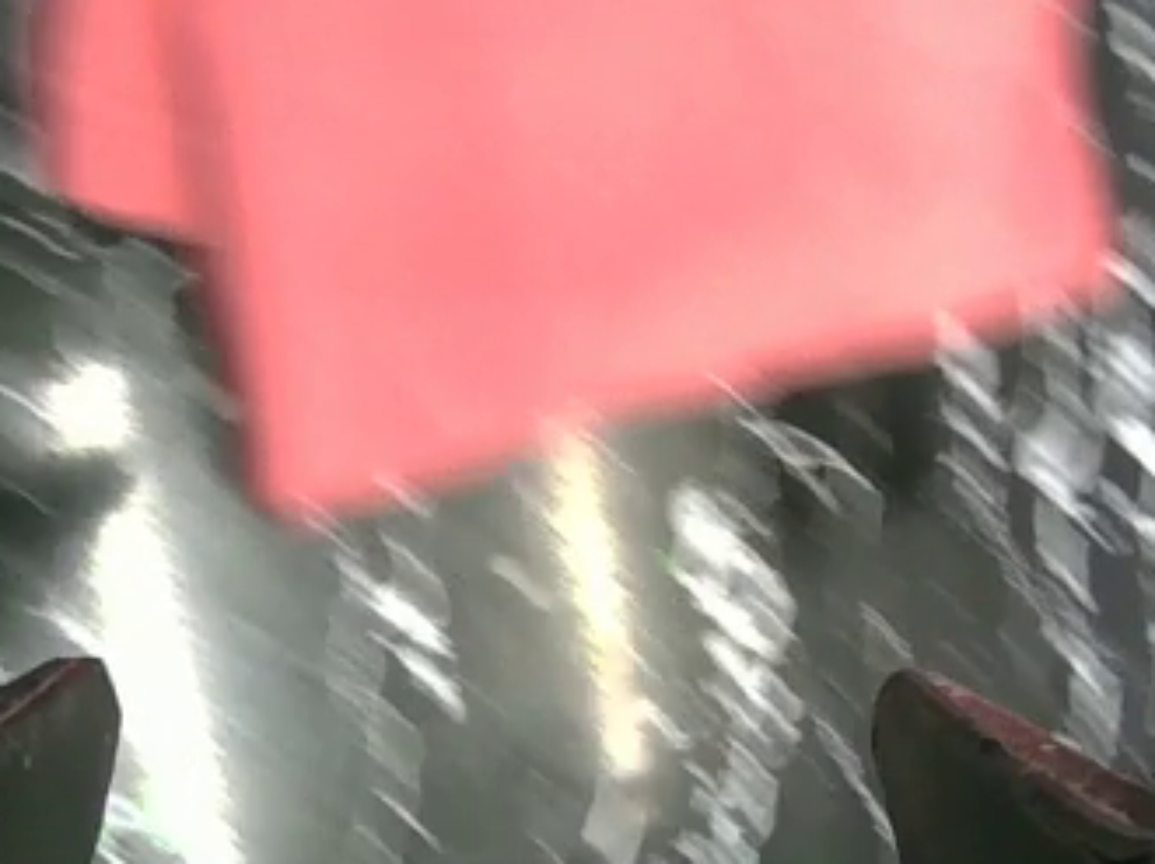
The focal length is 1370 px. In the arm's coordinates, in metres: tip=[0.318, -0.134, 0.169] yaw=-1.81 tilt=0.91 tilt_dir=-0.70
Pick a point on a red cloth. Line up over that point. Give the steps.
Red cloth: pixel (589, 47)
Going straight down, the gripper lands at: (131, 564)
Offset right in the image ≈ 0.089 m
Offset up in the image ≈ 0.110 m
Image right, in the arm's axes = (cos(yaw), sin(yaw)) = (cos(-1.81), sin(-1.81)) = (-0.237, -0.972)
Image up, in the arm's axes = (-sin(yaw), cos(yaw)) = (0.972, -0.237)
Move = offset right × image right + offset up × image up = 0.089 × (-0.237, -0.972) + 0.110 × (0.972, -0.237) = (0.086, -0.113) m
Target = tip + move = (0.318, -0.134) + (0.086, -0.113) = (0.404, -0.247) m
Distance to move = √(0.086² + (-0.113)²) = 0.142 m
Lined up already (within 0.02 m)? 0.142 ≥ 0.02, so no
